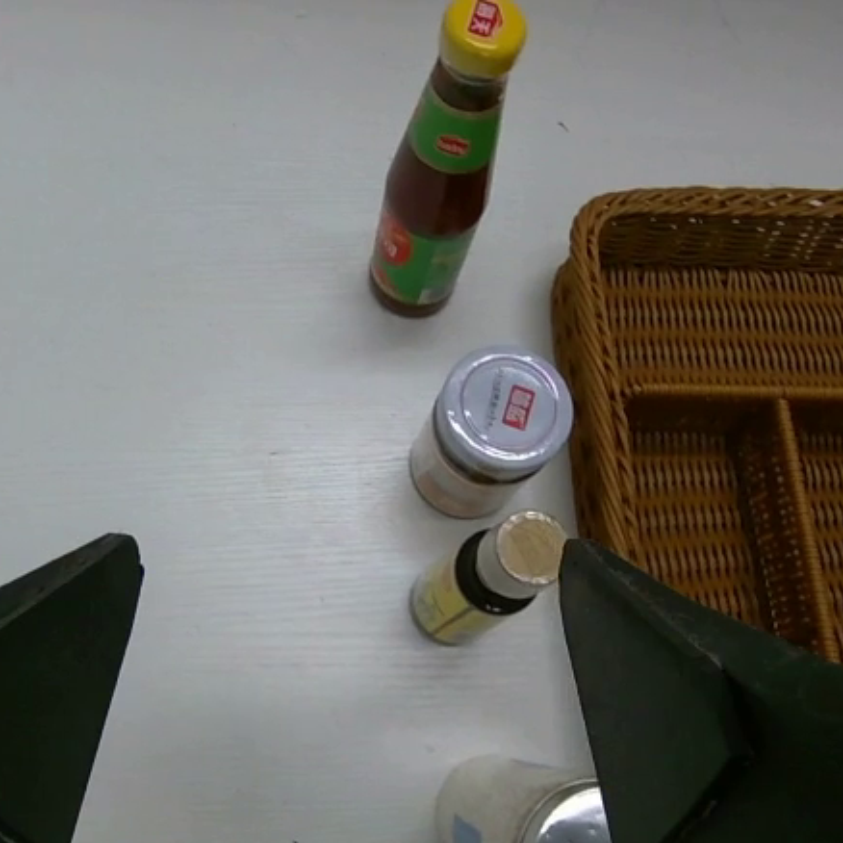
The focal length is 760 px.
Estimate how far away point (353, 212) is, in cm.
47.6
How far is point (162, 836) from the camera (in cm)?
36.0
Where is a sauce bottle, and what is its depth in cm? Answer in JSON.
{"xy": [439, 172], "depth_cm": 34.2}
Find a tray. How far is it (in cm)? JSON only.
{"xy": [782, 355], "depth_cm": 47.0}
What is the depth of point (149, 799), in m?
0.364
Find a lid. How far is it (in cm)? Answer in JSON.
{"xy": [505, 412], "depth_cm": 34.2}
